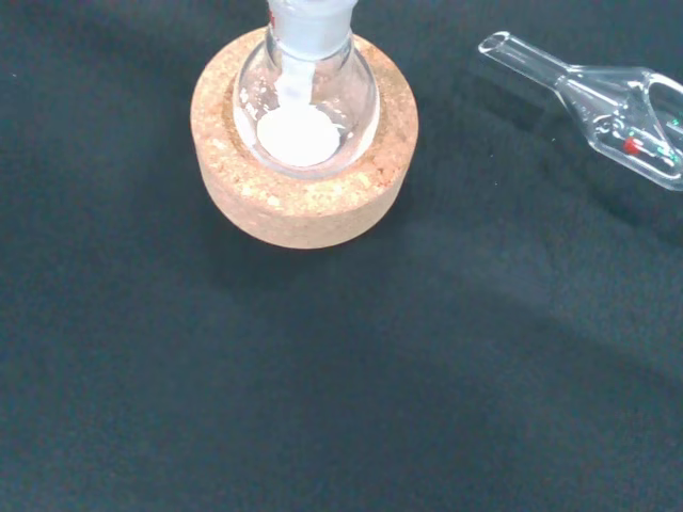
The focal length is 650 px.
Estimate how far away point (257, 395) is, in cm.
21.7
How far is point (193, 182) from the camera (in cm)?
24.3
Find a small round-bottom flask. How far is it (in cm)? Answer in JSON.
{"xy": [304, 96], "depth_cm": 20.7}
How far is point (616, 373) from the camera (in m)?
0.235
